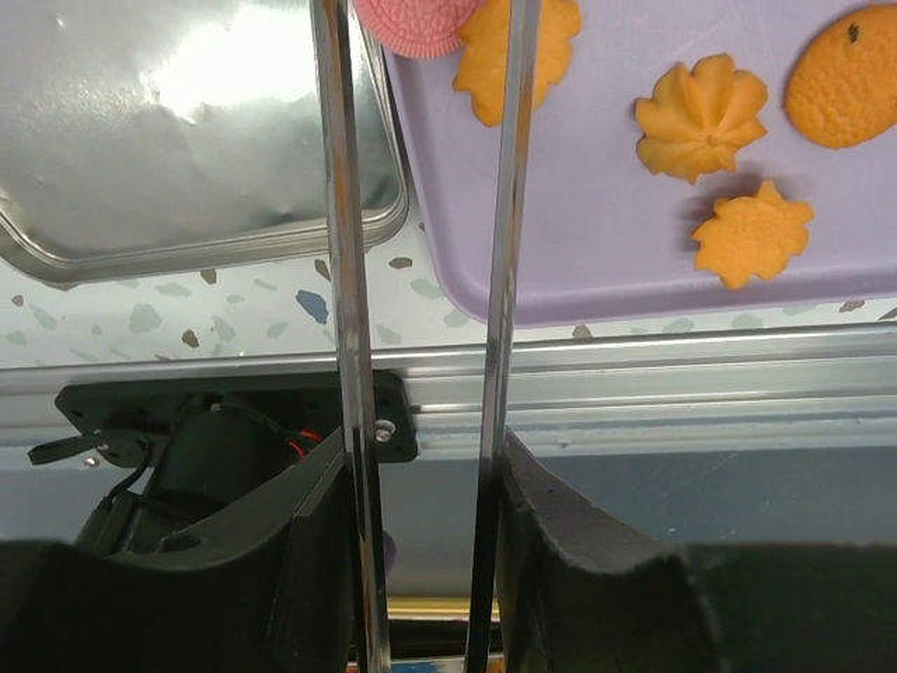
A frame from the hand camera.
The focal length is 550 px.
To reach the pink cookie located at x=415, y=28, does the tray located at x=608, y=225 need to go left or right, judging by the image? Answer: left
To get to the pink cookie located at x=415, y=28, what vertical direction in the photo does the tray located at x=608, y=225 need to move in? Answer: up
